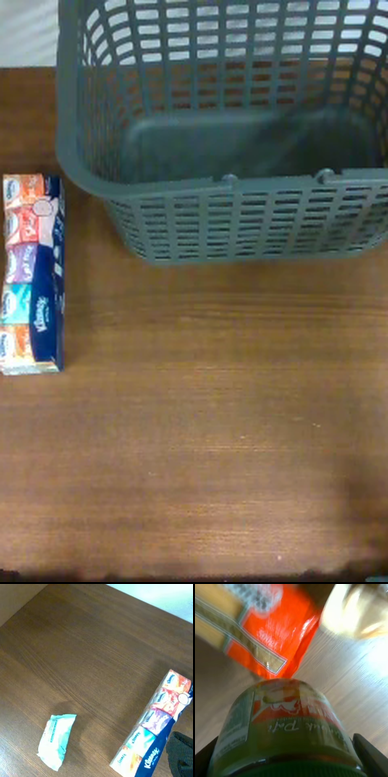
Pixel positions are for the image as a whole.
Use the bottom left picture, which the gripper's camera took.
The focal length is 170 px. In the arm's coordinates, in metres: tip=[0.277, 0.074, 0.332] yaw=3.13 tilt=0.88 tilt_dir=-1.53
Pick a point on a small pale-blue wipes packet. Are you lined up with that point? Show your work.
Small pale-blue wipes packet: pixel (57, 741)
Going straight down, the gripper lands at: (91, 755)
Offset right in the picture ≈ -0.075 m
Offset up in the picture ≈ 0.029 m
Picture right, in the arm's axes = (cos(yaw), sin(yaw)) = (cos(3.13), sin(3.13)) = (-1.000, 0.012)
Picture up, in the arm's axes = (-sin(yaw), cos(yaw)) = (-0.012, -1.000)
Move = offset right × picture right + offset up × picture up = -0.075 × (-1.000, 0.012) + 0.029 × (-0.012, -1.000) = (0.075, -0.030) m
Goal = tip + move = (0.277, 0.074) + (0.075, -0.030) = (0.352, 0.044) m
Length of the move = √(0.075² + (-0.030)²) = 0.081 m
Lined up (within 0.02 m)? 0.081 ≥ 0.02, so no
